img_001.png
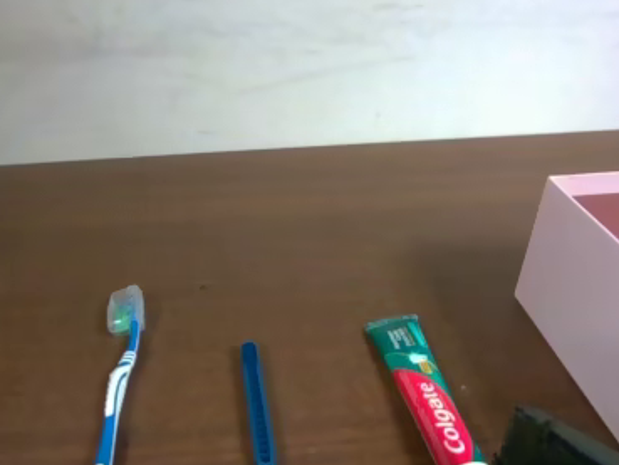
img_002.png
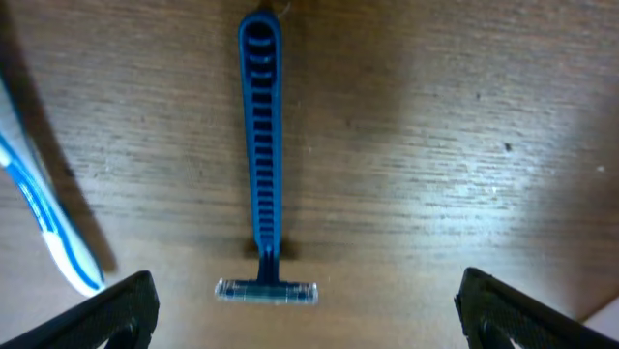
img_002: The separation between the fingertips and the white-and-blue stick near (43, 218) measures 10 centimeters.
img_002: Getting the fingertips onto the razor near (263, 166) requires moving 1 centimeter left, 3 centimeters up and 2 centimeters forward.
